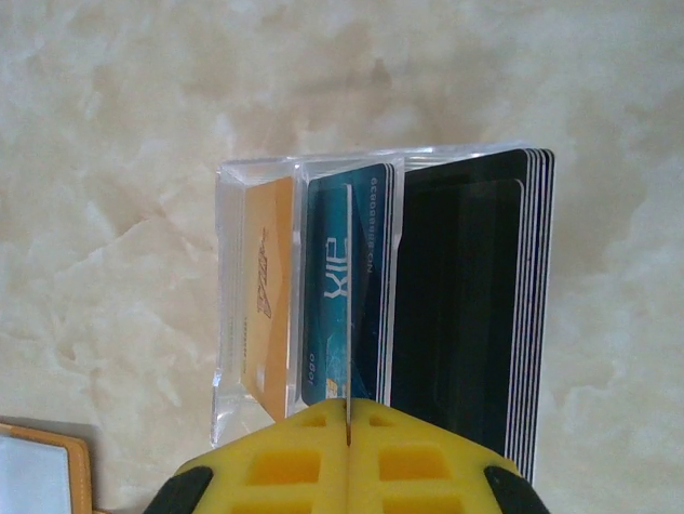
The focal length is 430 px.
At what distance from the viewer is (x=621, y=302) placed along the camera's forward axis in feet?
0.497

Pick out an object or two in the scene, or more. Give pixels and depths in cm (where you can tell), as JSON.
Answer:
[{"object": "thin credit card", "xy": [329, 321], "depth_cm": 14.2}, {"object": "blue card", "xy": [326, 278], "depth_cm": 14.4}, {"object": "orange card", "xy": [267, 289], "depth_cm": 15.7}, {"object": "clear plastic box", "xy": [226, 321]}]

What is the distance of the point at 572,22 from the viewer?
0.154 metres

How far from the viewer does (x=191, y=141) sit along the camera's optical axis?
20.3 cm

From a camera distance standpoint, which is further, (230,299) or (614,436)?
(230,299)

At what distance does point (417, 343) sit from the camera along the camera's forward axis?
116 millimetres

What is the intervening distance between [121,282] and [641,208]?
0.762 feet

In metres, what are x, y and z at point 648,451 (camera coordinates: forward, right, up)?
(0.150, 0.110, -0.070)

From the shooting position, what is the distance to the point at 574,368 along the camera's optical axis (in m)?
0.157

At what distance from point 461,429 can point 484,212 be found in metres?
0.055

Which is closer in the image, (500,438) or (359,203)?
(500,438)

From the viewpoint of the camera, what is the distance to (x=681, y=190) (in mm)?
145

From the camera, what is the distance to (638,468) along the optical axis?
151mm

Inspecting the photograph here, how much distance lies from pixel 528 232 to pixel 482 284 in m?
0.016

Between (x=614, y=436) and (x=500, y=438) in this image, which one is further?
(x=614, y=436)

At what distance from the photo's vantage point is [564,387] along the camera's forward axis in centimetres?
15.8

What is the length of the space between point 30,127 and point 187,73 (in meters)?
0.104

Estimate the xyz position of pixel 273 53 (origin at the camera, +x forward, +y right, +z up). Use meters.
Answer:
(0.189, -0.030, 0.090)
